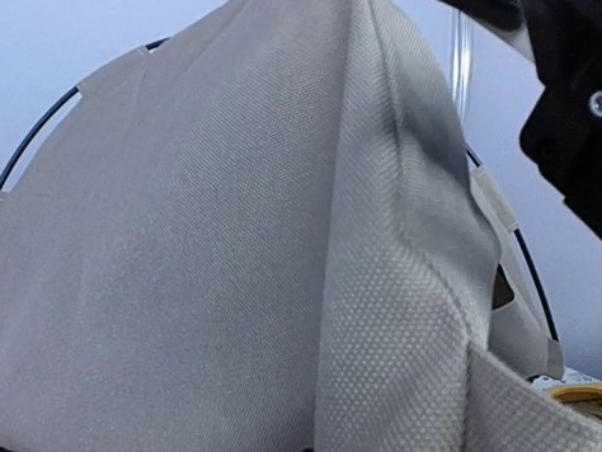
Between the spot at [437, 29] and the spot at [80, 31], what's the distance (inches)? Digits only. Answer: 24.8
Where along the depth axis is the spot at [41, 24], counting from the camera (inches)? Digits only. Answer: 16.9
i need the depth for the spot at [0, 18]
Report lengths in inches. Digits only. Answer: 15.7
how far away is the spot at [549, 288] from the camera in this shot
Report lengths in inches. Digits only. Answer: 25.6
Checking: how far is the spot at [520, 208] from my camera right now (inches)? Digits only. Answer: 27.7
